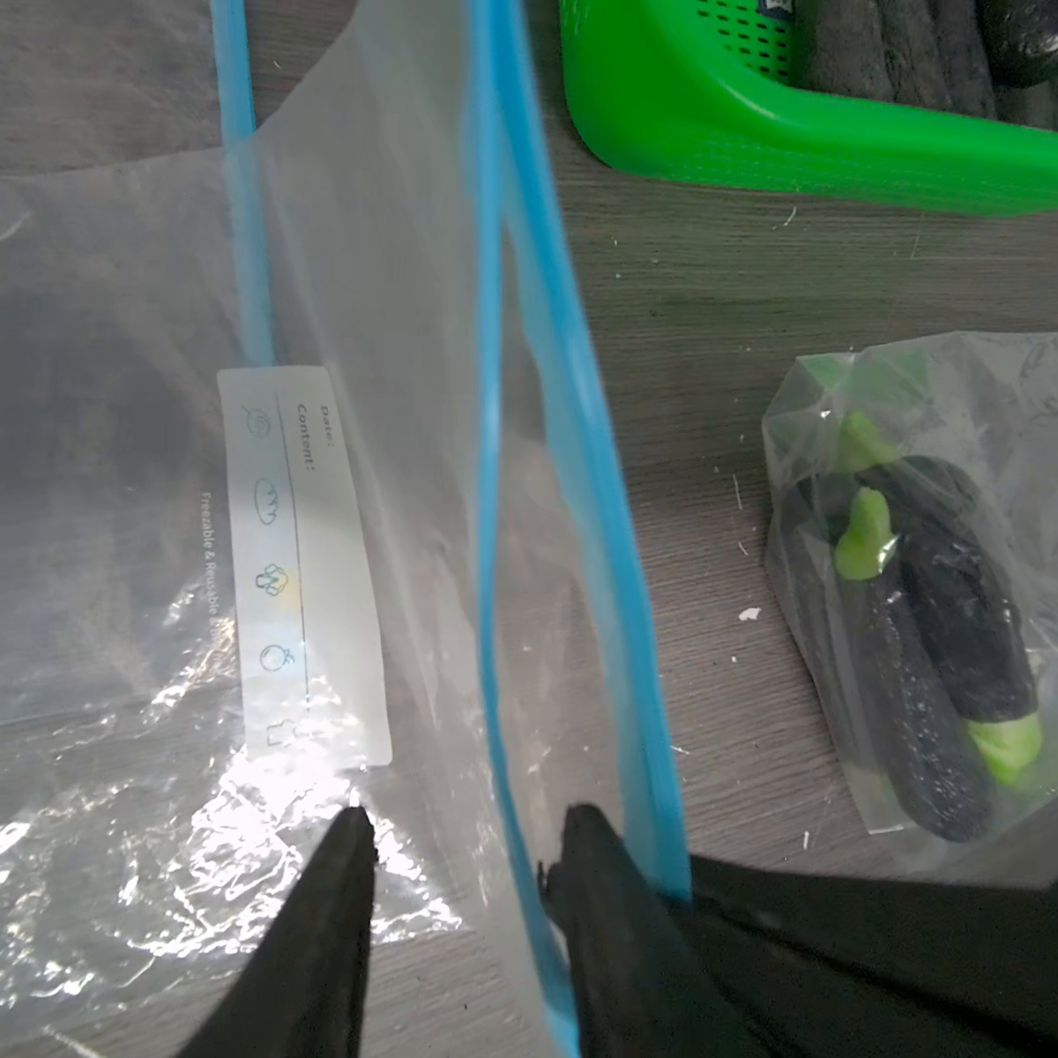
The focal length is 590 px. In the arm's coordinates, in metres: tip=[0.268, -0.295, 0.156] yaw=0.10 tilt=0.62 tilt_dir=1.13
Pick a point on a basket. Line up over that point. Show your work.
Basket: at (686, 104)
Spot straight below the gripper: (335, 673)
Error right in the image ≈ 0.097 m
Error up in the image ≈ 0.174 m
Image right, in the arm's axes = (cos(yaw), sin(yaw)) = (cos(0.10), sin(0.10)) = (0.995, 0.100)
Image up, in the arm's axes = (-sin(yaw), cos(yaw)) = (-0.100, 0.995)
Move = error right × image right + error up × image up = 0.097 × (0.995, 0.100) + 0.174 × (-0.100, 0.995) = (0.079, 0.183) m
Target = tip + move = (0.268, -0.295) + (0.079, 0.183) = (0.347, -0.112) m
Distance to move = √(0.079² + 0.183²) = 0.199 m
Already lined up (within 0.02 m)? 0.199 ≥ 0.02, so no
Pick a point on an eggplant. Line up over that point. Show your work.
Eggplant: at (1021, 38)
Spot straight below the gripper: (335, 673)
Error right in the image ≈ 0.301 m
Error up in the image ≈ 0.261 m
Image right, in the arm's axes = (cos(yaw), sin(yaw)) = (cos(0.10), sin(0.10)) = (0.995, 0.100)
Image up, in the arm's axes = (-sin(yaw), cos(yaw)) = (-0.100, 0.995)
Move = error right × image right + error up × image up = 0.301 × (0.995, 0.100) + 0.261 × (-0.100, 0.995) = (0.273, 0.290) m
Target = tip + move = (0.268, -0.295) + (0.273, 0.290) = (0.541, -0.005) m
Distance to move = √(0.273² + 0.290²) = 0.398 m
Already lined up (within 0.02 m)? 0.398 ≥ 0.02, so no
